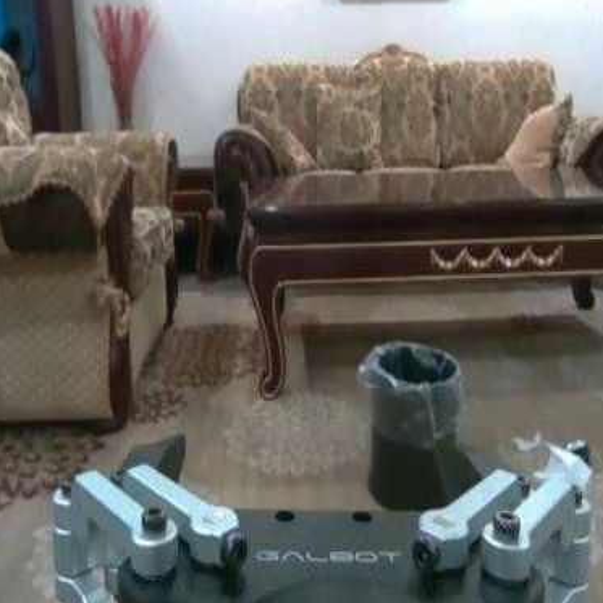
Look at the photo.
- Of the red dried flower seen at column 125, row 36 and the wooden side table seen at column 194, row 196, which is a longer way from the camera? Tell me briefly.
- The red dried flower, I'd say.
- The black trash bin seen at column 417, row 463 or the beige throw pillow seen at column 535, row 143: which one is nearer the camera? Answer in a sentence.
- The black trash bin is in front.
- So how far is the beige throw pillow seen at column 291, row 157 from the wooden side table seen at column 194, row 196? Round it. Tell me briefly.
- Looks like 0.55 meters.
